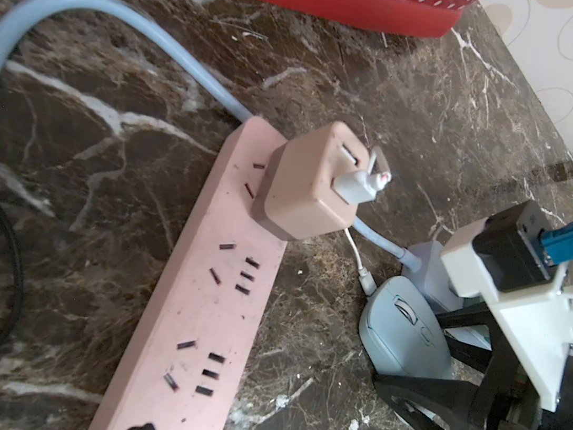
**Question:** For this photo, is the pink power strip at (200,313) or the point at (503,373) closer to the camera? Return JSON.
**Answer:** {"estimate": "pink power strip at (200,313)"}

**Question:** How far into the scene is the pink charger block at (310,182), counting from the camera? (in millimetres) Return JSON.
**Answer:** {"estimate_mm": 145}

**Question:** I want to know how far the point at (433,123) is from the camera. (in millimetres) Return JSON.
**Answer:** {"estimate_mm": 344}

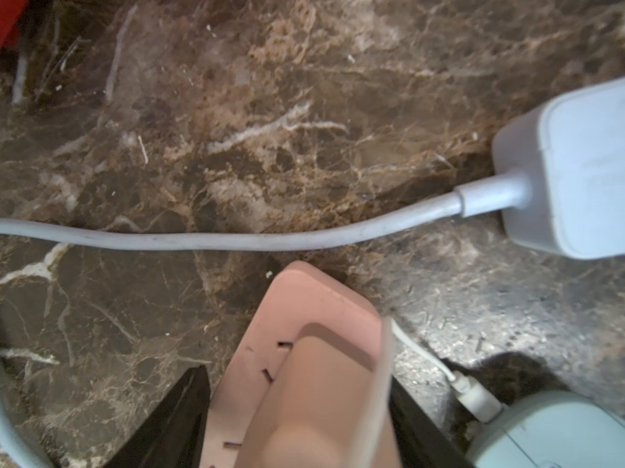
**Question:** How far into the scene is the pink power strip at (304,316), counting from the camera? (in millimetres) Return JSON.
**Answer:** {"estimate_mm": 87}

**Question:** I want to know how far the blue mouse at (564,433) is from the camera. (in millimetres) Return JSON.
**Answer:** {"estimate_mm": 92}

